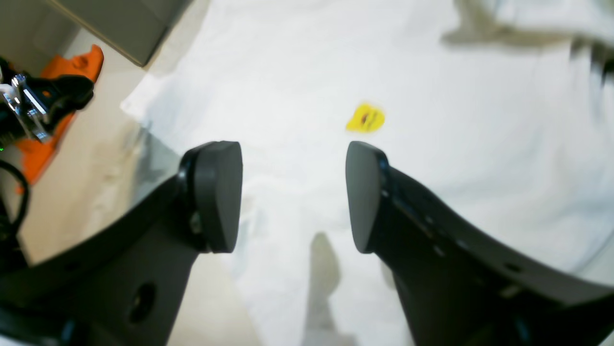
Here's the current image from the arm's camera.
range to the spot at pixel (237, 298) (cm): 26.4
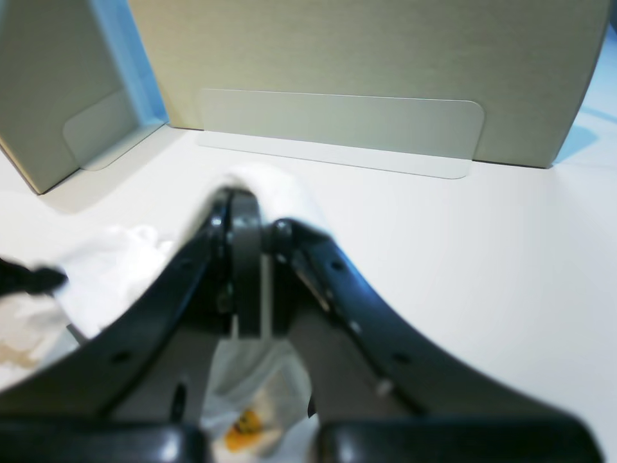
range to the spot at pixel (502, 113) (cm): 54.5
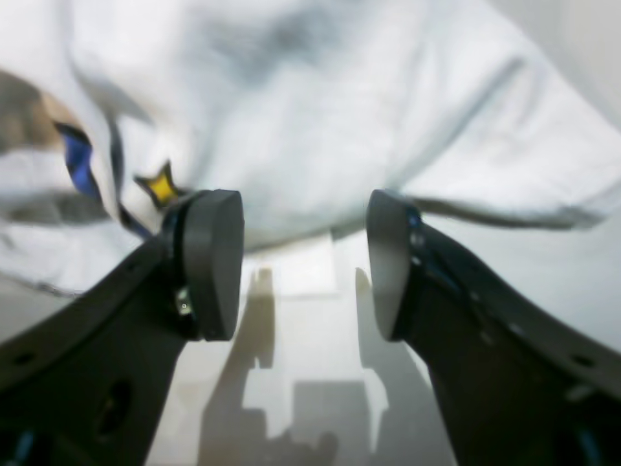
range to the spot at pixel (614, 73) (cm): 20.0
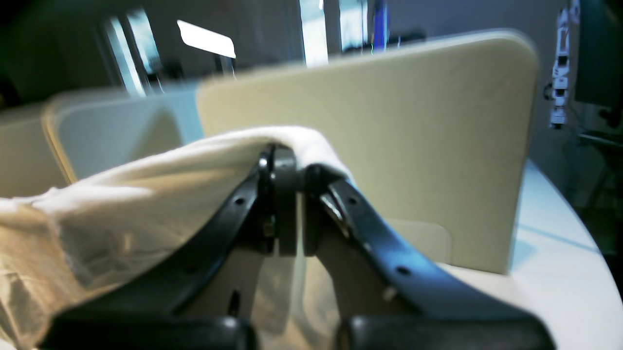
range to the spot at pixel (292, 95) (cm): 54.7
